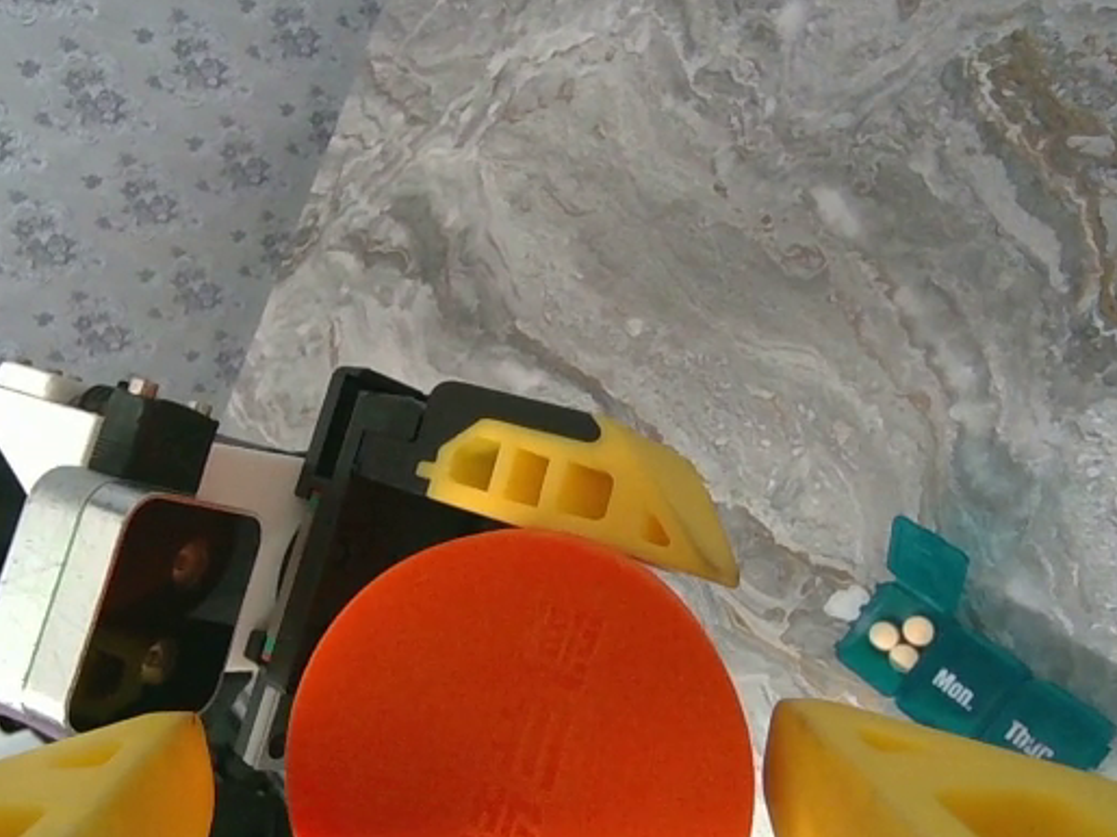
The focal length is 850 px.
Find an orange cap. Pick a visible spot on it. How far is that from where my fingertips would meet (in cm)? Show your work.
Where the fingertips would meet: pixel (487, 746), depth ≈ 9.3 cm
Orange cap: pixel (521, 760), depth ≈ 8.6 cm
Ahead = object depth − fingertip depth = 8.6 − 9.3 = -0.7 cm
Right of the fingertips ≈ 0.3 cm
Down from the fingertips ≈ -0.1 cm
Distance = √(ahead² + right² + down²) = √((-0.7)² + 0.3² + (-0.1)²) = 0.8 cm
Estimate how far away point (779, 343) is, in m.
0.397
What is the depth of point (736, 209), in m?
0.425
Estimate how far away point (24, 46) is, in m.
0.589
